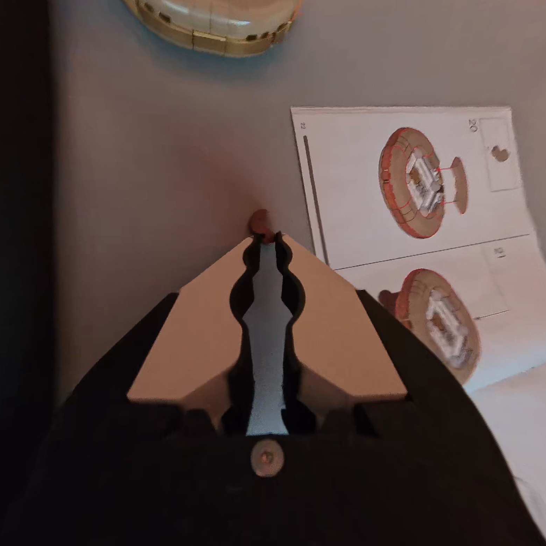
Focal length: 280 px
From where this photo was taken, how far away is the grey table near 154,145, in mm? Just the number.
142

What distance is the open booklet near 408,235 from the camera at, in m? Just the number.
0.181

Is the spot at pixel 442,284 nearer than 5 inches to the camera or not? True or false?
false

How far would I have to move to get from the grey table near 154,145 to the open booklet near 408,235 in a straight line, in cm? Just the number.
15.9

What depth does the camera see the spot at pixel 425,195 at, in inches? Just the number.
7.3

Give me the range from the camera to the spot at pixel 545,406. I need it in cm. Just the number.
20.7

